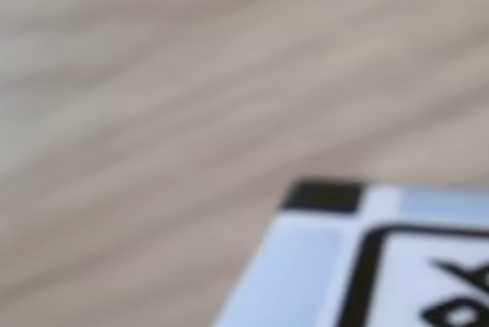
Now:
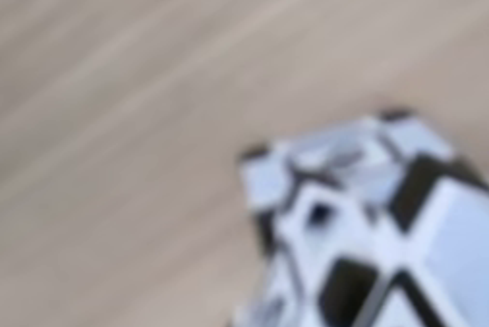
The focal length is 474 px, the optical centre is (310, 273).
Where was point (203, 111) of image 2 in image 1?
out of view
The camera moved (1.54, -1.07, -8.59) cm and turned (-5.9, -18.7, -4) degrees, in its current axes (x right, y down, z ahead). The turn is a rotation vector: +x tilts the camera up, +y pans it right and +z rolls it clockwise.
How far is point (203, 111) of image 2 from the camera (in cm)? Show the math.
Same point in image 1: out of view, so can't triangulate
Depth ≈ 15.6 cm
